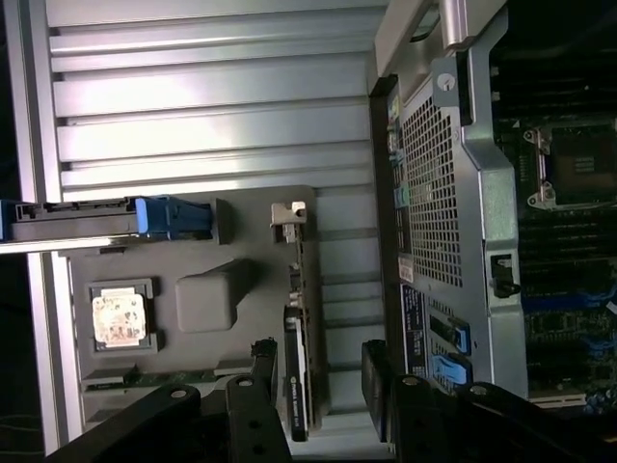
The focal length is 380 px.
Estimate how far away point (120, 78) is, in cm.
33.8
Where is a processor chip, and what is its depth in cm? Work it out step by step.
Position in the image: (119, 313)
Edge pixels: (117, 289), (121, 346)
Apparent size = √((121 - 117)² + (346 - 289)²) = 57 px
Real size ≈ 4.8 cm
Distance = focal length · real size / apparent size = 380 · 4.8 / 57 = 32.0 cm
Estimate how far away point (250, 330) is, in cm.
33.7
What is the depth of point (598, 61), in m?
0.320
